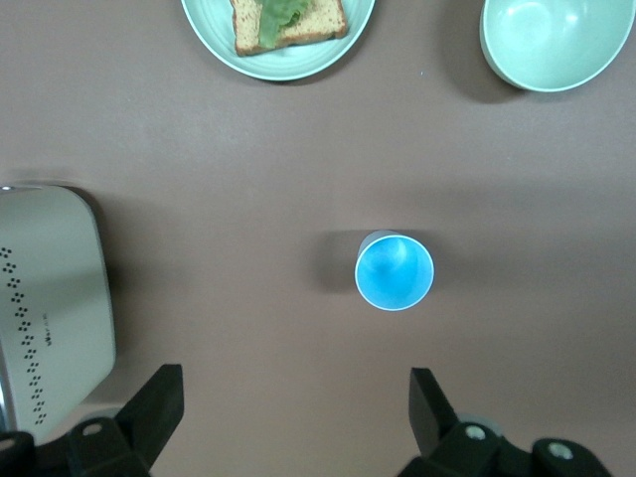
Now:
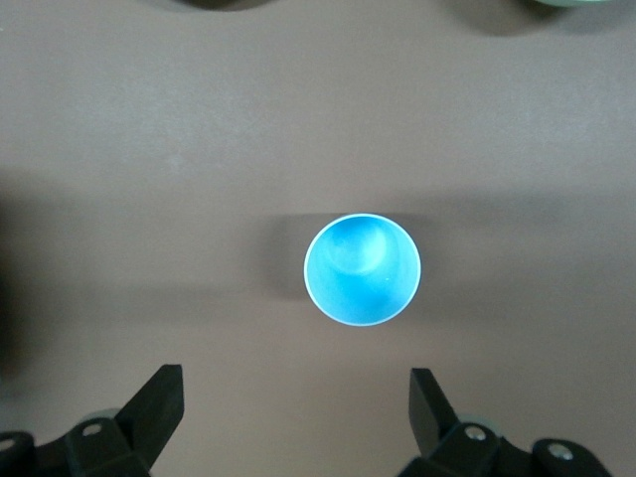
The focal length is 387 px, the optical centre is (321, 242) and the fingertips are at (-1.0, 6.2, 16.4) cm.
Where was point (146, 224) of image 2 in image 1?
[229, 238]
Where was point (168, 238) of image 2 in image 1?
[245, 248]
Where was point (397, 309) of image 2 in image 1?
[418, 298]
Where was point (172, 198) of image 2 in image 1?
[248, 219]
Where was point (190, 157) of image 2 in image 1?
[262, 189]
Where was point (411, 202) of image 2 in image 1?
[426, 221]
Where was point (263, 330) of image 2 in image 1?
[315, 315]
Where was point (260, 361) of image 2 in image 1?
[311, 339]
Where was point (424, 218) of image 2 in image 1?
[436, 231]
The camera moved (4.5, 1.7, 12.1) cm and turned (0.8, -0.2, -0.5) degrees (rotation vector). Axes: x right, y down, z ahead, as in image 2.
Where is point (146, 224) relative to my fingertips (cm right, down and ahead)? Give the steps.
Same point in image 1: (229, 238)
Lens distortion: small
Without the rotation = (229, 238) rotated by (-0.8, 0.2, 0.5) degrees = (230, 243)
Shift in x = 230 − 146 = 84 px
Pixels from centre = 230 − 321 = -91 px
Depth = (focal length × move right − pixels from centre × move ahead) ÷ shift = (387 × 4.5 − (-91) × 12.1) ÷ 84 = (1741.5 − (-1101.1)) ÷ 84 = 2842.6 ÷ 84 = 33.8 cm
Right of the camera ≈ -15.4 cm
Down from the camera ≈ -1.7 cm
From the fingertips = (right, down, depth) − fingertips = (-15.4, -1.7, 33.8) − (-1.0, 6.2, 16.4) = (-14.4, -7.9, 17.4) cm
Would the fingertips close on that exact spot? no
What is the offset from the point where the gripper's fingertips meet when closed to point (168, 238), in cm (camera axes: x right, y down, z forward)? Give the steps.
Same point in image 1: (245, 248)
Lens distortion: small
Without the rotation = (245, 248) rotated by (-0.8, 0.2, 0.5) degrees = (246, 253)
Shift in x = 246 − 168 = 78 px
Pixels from centre = 246 − 321 = -75 px
Depth = (focal length × move right − pixels from centre × move ahead) ÷ shift = (387 × 4.5 − (-75) × 12.1) ÷ 78 = (1741.5 − (-907.5)) ÷ 78 = 2649 ÷ 78 = 34.0 cm
Right of the camera = (x − centre x) × depth ÷ focal length = (168 − 321) × 34.0 ÷ 387 = -13.4 cm
Down from the camera = (y − centre y) × depth ÷ focal length = (238 − 242) × 34.0 ÷ 387 = -0.4 cm
From the fingertips = (right, down, depth) − fingertips = (-13.4, -0.4, 34.0) − (-1.0, 6.2, 16.4) = (-12.4, -6.6, 17.6) cm
Would the fingertips close on that exact spot? no
